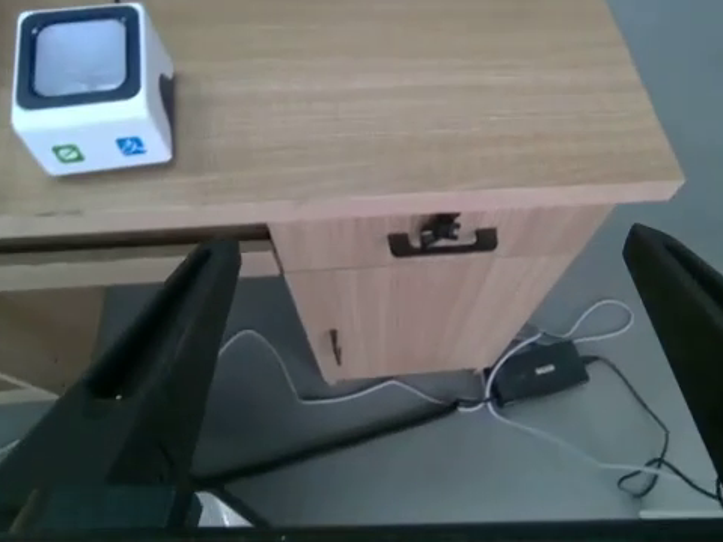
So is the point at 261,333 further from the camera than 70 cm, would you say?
yes
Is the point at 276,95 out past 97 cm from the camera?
no
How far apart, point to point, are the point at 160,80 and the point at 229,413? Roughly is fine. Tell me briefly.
About 78 cm.
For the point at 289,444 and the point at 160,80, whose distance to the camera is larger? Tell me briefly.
The point at 289,444.
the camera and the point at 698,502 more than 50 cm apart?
yes
